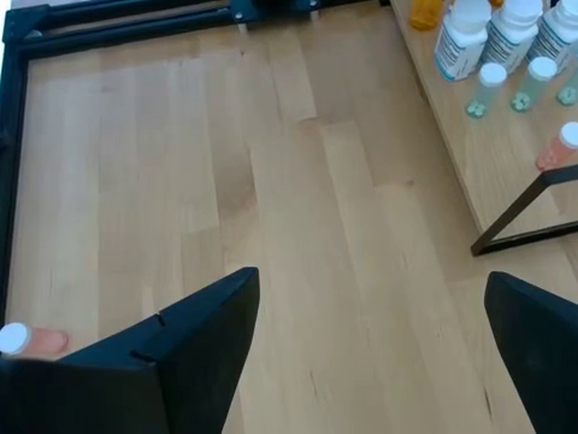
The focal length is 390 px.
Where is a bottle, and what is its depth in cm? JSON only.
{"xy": [464, 22], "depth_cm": 40.0}
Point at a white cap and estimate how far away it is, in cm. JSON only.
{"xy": [15, 335], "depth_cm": 35.3}
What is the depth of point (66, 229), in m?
0.455
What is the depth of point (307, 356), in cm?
40.1
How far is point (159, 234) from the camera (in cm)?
45.2
